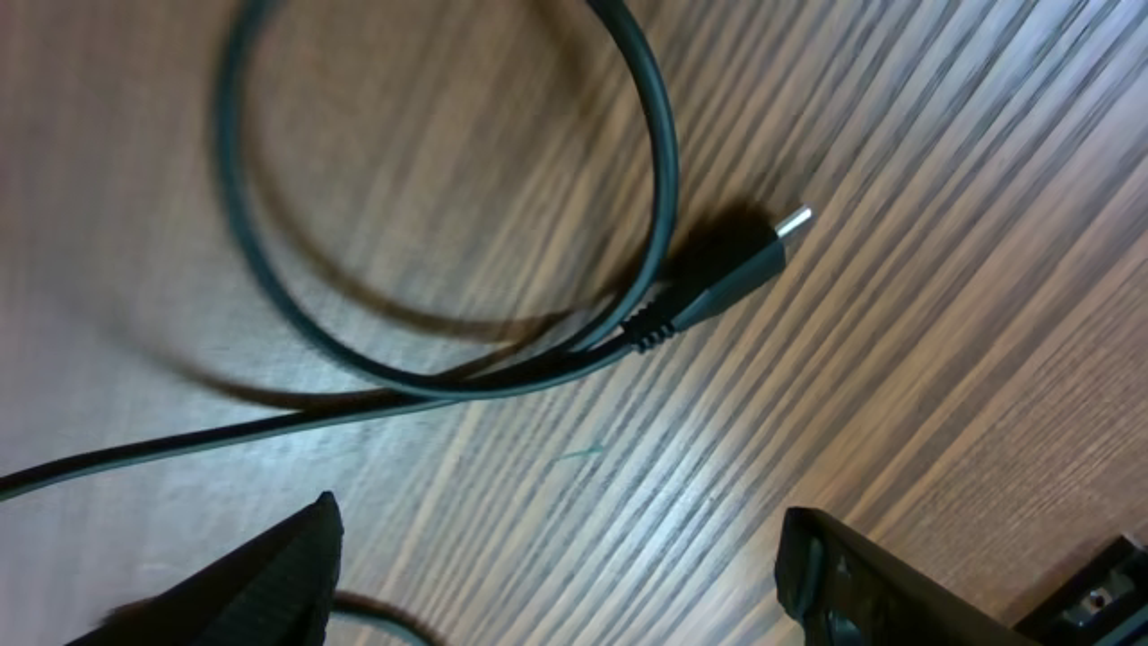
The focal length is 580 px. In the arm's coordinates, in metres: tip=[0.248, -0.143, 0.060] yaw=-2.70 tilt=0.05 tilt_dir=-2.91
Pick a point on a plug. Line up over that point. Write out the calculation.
Plug: at (736, 259)
Spot straight below the gripper: (556, 336)
Offset right in the picture ≈ 0.044 m
Offset up in the picture ≈ 0.026 m
Picture right, in the arm's axes = (cos(yaw), sin(yaw)) = (cos(-2.70), sin(-2.70)) = (-0.904, -0.427)
Picture up, in the arm's axes = (-sin(yaw), cos(yaw)) = (0.427, -0.904)
Move = offset right · picture right + offset up · picture up = 0.044 · (-0.904, -0.427) + 0.026 · (0.427, -0.904) = (-0.029, -0.042) m
Target = tip + move = (0.248, -0.143) + (-0.029, -0.042) = (0.219, -0.185) m
Distance to move = √((-0.029)² + (-0.042)²) = 0.051 m
Lined up already (within 0.02 m)? 0.051 ≥ 0.02, so no
